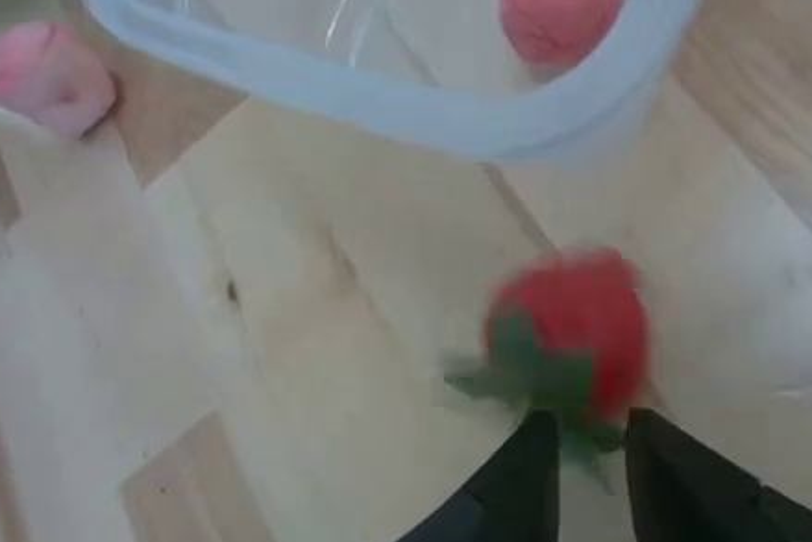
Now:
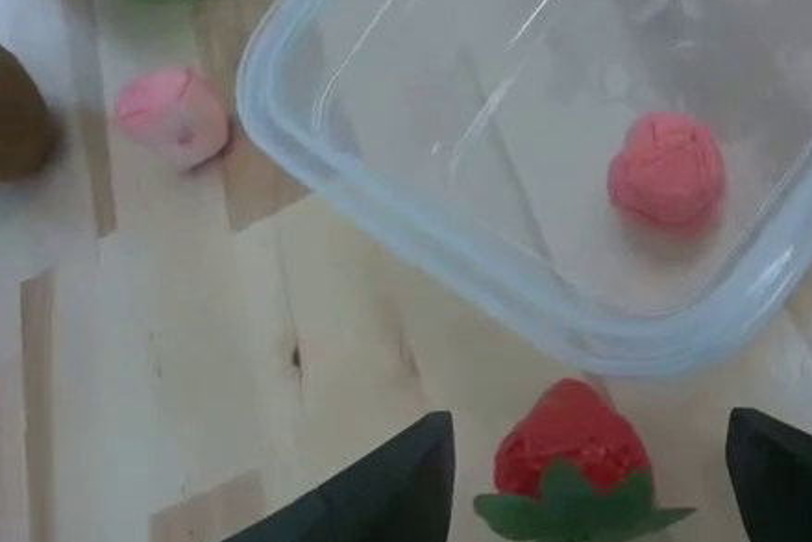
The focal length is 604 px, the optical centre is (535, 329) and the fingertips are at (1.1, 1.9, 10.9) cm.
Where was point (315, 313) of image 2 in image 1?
[241, 243]
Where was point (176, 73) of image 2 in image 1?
[37, 27]
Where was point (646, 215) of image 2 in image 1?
[543, 40]
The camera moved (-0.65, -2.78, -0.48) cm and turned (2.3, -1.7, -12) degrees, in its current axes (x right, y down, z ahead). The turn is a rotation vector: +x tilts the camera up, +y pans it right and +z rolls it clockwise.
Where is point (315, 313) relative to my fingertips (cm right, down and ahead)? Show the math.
Same point in image 1: (241, 243)
Lens distortion: small
Without the rotation = (241, 243) rotated by (-2.3, 1.7, 12) degrees = (286, 212)
Disparity in y = 212 − 313 = -101 px
Pixels from centre = 212 − 329 = -117 px
Depth = (focal length × move down − pixels from centre × move ahead) / disparity = (604 × (-2.78) − (-117) × (-0.48)) / (-101) = (-1679.12 − 56.16) / (-101) = -1735.28 / (-101) = 17.2 cm
Right of the camera = (x − centre x) × depth / focal length = (315 − 535) × 17.2 / 604 = -6.3 cm
Down from the camera = (y − centre y) × depth / focal length = (313 − 329) × 17.2 / 604 = -0.5 cm
Offset = (right, down, depth) − fingertips = (-6.3, -0.5, 17.2) − (1.1, 1.9, 10.9) = (-7.4, -2.4, 6.3) cm
Is that point where the fingertips would close? no
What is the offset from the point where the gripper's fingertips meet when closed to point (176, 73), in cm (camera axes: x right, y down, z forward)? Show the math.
Same point in image 1: (37, 27)
Lens distortion: small
Without the rotation = (37, 27) rotated by (-2.3, 1.7, 12) degrees = (144, -27)
Disparity in y = -27 − 73 = -100 px
Pixels from centre = -27 − 329 = -356 px
Depth = (focal length × move down − pixels from centre × move ahead) / disparity = (604 × (-2.78) − (-356) × (-0.48)) / (-100) = (-1679.12 − 170.88) / (-100) = -1850 / (-100) = 18.5 cm
Right of the camera ≈ -11.1 cm
Down from the camera ≈ -8.0 cm
Offset = (right, down, depth) − fingertips = (-11.1, -8.0, 18.5) − (1.1, 1.9, 10.9) = (-12.2, -9.9, 7.6) cm
Is that point where the fingertips would close? no
